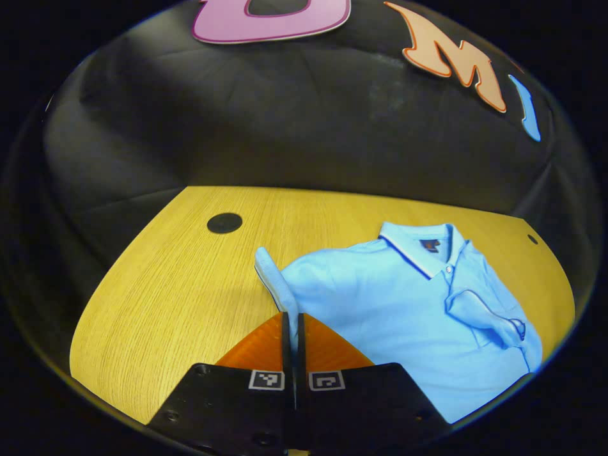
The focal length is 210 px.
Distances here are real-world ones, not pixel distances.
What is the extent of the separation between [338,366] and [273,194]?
337 millimetres

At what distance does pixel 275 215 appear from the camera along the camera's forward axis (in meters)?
0.31

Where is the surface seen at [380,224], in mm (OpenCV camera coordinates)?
(125, -8, 320)

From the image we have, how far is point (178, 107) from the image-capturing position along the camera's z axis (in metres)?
0.25

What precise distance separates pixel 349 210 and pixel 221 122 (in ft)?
0.94

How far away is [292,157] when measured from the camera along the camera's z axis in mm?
345

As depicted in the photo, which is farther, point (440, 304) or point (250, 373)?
point (440, 304)

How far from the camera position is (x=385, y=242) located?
0.28 m

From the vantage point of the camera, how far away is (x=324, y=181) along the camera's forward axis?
381 mm

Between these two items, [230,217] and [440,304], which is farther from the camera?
[230,217]

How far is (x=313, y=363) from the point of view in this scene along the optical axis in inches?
3.05

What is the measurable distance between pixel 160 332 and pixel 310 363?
0.496 feet

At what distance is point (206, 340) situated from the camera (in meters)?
0.14

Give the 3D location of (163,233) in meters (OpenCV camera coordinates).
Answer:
(-0.208, 0.007, 0.252)

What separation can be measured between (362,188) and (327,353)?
36.1 centimetres

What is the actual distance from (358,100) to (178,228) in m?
0.37

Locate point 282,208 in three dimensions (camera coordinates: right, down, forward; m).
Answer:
(-0.034, -0.036, 0.330)

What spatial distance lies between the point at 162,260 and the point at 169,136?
0.27 metres

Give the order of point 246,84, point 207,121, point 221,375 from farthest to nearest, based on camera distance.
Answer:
1. point 207,121
2. point 246,84
3. point 221,375

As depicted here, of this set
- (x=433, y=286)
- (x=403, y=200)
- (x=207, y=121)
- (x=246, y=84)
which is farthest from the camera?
(x=403, y=200)

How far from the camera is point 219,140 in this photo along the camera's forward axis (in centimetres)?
31.4

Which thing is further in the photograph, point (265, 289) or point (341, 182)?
point (341, 182)

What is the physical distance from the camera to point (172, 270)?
19.9cm
